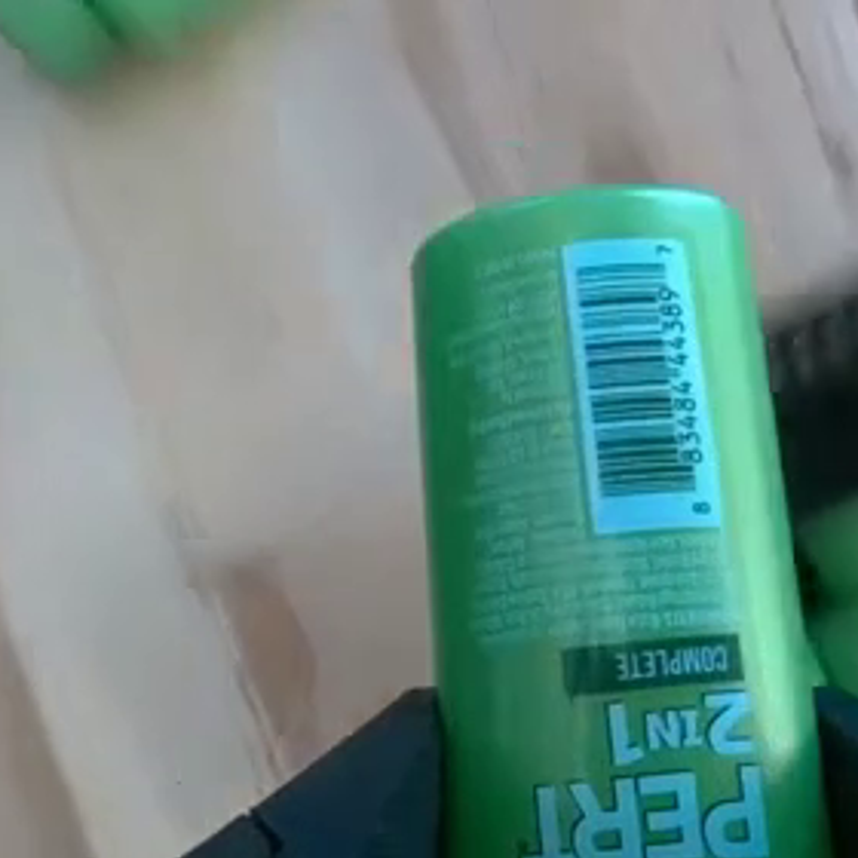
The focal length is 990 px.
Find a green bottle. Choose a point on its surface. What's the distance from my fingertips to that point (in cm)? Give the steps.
Where the fingertips would meet: pixel (641, 719), depth ≈ 10.9 cm
Green bottle: pixel (635, 844), depth ≈ 8.3 cm
Forward = object depth − fingertip depth = 8.3 − 10.9 = -2.6 cm
Right of the fingertips ≈ -0.3 cm
Down from the fingertips ≈ 0.6 cm
Total distance = √(forward² + right² + down²) = √((-2.6)² + (-0.3)² + 0.6²) = 2.7 cm
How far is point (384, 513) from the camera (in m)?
0.216
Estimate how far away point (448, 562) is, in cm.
9.6
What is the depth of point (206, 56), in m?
0.216
